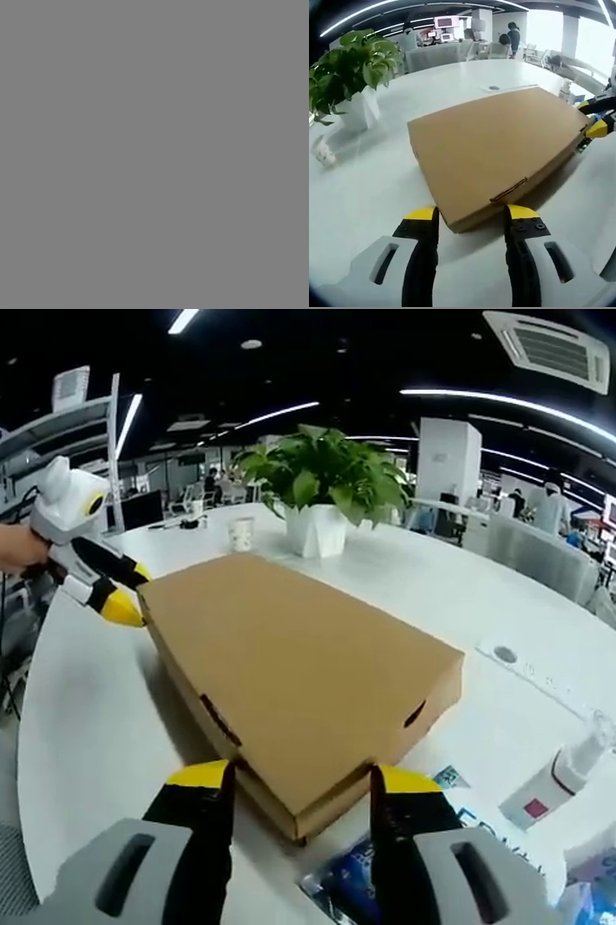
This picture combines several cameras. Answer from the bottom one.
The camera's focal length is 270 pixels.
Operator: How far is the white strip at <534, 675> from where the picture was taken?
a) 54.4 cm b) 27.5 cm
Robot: b) 27.5 cm
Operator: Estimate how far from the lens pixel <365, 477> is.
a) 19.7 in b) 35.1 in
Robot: a) 19.7 in
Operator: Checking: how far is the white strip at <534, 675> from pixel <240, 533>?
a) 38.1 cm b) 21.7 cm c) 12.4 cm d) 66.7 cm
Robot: d) 66.7 cm
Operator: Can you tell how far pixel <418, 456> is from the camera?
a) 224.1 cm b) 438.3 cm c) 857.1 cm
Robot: b) 438.3 cm
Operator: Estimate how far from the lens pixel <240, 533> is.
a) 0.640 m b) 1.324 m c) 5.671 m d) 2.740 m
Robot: a) 0.640 m
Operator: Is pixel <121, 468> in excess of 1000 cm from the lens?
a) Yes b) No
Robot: b) No
